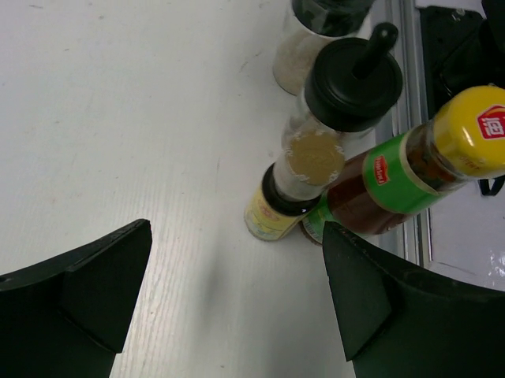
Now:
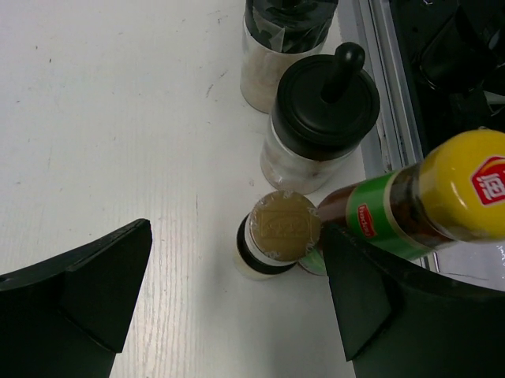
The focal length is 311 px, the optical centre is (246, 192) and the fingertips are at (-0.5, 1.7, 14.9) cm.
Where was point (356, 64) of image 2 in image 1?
[389, 43]
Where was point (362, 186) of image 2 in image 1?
[377, 147]
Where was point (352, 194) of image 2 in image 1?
[368, 155]
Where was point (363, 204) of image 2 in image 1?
[380, 155]
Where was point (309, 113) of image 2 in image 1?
[341, 86]
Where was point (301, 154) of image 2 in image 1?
[328, 125]
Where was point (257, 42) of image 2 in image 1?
[299, 21]
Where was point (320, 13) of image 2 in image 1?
[360, 2]
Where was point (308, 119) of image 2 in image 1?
[340, 91]
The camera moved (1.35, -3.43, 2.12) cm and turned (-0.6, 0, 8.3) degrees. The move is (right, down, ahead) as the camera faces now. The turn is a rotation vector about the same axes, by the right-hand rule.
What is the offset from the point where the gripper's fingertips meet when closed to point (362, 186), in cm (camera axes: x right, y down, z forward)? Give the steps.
Match in image 1: (377, 147)
Lens distortion: small
Without the rotation = (377, 147) rotated by (0.6, 0, -8.3) degrees = (369, 125)
Shift in y = 125 - 186 = -61 px
Pixels from centre = 125 - 192 = -67 px
Depth = (focal length * move down - pixels from centre * move ahead) / shift = (311 * (-3.43) - (-67) * 2.12) / (-61) = (-1066.73 - (-142.04)) / (-61) = -924.69 / (-61) = 15.2 cm
Right of the camera = (x - centre x) * depth / focal length = (362 - 246) * 15.2 / 311 = 5.7 cm
Down from the camera = (y - centre y) * depth / focal length = (186 - 192) * 15.2 / 311 = -0.3 cm
From the fingertips = (right, down, depth) - fingertips = (5.7, -0.3, 15.2) - (-0.5, 1.7, 14.9) = (6.2, -2.0, 0.3) cm
Between the fingers? no
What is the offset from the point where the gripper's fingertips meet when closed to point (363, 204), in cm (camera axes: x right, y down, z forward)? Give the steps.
Match in image 1: (380, 155)
Lens distortion: small
Without the rotation = (380, 155) rotated by (0.6, 0, -8.3) degrees = (373, 133)
Shift in y = 133 - 204 = -71 px
Pixels from centre = 133 - 192 = -59 px
Depth = (focal length * move down - pixels from centre * move ahead) / shift = (311 * (-3.43) - (-59) * 2.12) / (-71) = (-1066.73 - (-125.08)) / (-71) = -941.65 / (-71) = 13.3 cm
Right of the camera = (x - centre x) * depth / focal length = (363 - 246) * 13.3 / 311 = 5.0 cm
Down from the camera = (y - centre y) * depth / focal length = (204 - 192) * 13.3 / 311 = 0.5 cm
From the fingertips = (right, down, depth) - fingertips = (5.0, 0.5, 13.3) - (-0.5, 1.7, 14.9) = (5.5, -1.2, -1.6) cm
Between the fingers? no
